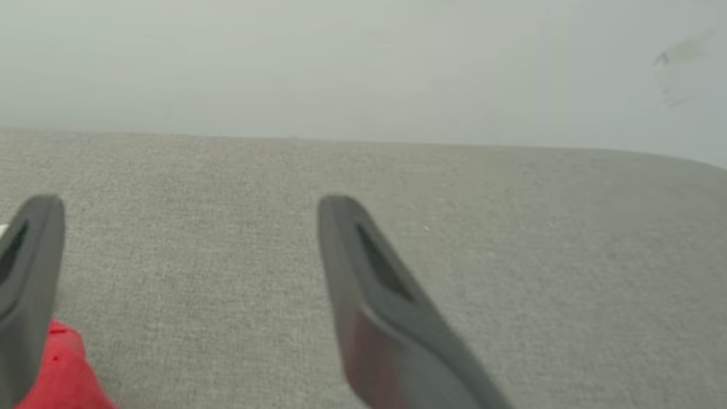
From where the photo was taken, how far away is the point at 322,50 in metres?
0.624

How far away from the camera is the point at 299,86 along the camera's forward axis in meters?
0.641

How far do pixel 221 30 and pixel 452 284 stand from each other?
0.360 metres

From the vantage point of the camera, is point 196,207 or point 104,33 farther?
point 104,33

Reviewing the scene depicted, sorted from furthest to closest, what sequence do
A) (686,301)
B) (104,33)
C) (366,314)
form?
(104,33)
(686,301)
(366,314)

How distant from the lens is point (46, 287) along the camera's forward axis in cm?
8.4

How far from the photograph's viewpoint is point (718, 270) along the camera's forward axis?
422 millimetres

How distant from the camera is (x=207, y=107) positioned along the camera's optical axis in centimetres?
64.2

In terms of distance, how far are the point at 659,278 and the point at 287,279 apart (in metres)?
0.204

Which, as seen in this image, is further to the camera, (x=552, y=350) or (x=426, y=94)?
(x=426, y=94)

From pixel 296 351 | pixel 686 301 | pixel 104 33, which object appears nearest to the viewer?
pixel 296 351

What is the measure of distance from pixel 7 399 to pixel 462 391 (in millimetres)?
55

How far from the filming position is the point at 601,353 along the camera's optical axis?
0.345 metres

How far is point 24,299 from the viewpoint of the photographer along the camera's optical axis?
76 millimetres

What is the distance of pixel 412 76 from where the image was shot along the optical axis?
0.649 meters

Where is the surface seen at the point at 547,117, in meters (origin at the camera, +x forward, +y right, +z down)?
(0.689, 0.172, -0.086)

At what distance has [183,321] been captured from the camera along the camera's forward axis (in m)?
0.311

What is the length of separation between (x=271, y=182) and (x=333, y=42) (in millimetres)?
236

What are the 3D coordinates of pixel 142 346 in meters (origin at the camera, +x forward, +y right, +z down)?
(0.294, -0.103, 0.068)

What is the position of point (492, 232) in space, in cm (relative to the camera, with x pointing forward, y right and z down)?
(41.8, 7.3, 1.6)

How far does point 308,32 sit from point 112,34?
0.190m

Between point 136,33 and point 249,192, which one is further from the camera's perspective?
point 136,33

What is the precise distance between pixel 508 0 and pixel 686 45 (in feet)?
0.553
